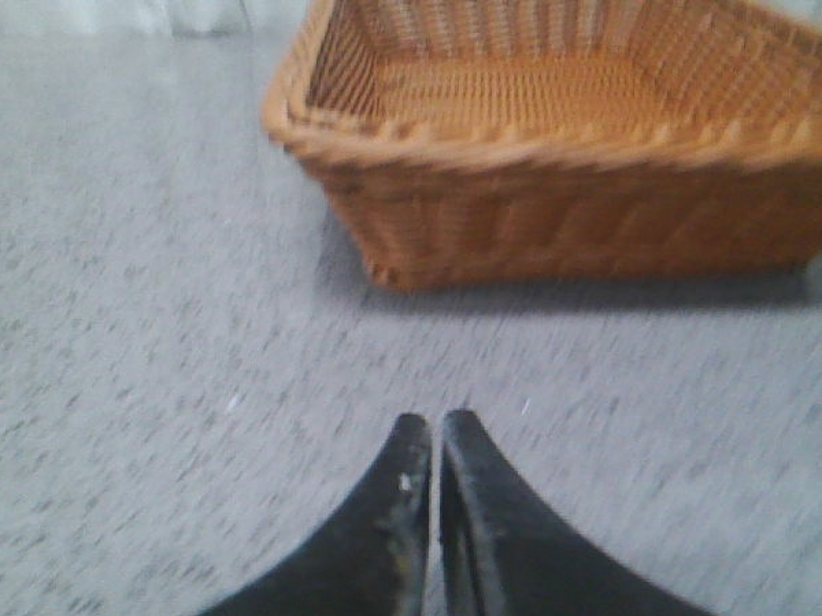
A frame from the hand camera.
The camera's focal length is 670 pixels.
I need to move sideways to line up with the brown basket at (x=489, y=140), and the move is 0.017m right.
In the gripper's frame, the brown basket at (x=489, y=140) sits relative to its pointing line, up or down, at 0.048m up.
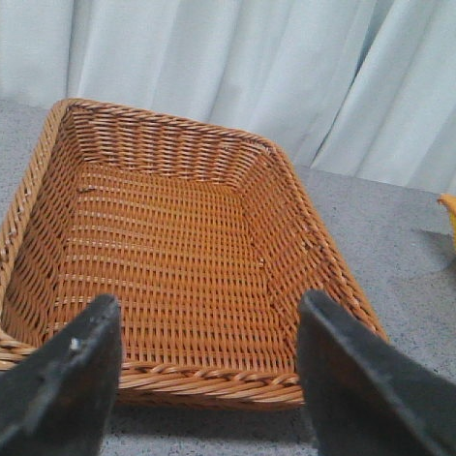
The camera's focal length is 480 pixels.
I need to move sideways to line up with the brown basket at (x=181, y=217), and the move is 0.021m left.
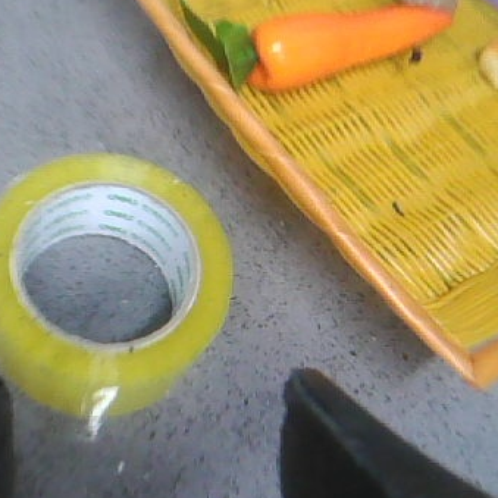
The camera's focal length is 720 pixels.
I need to move sideways to line up with the yellow basket at (x=450, y=187), and the move is 0.175m right.
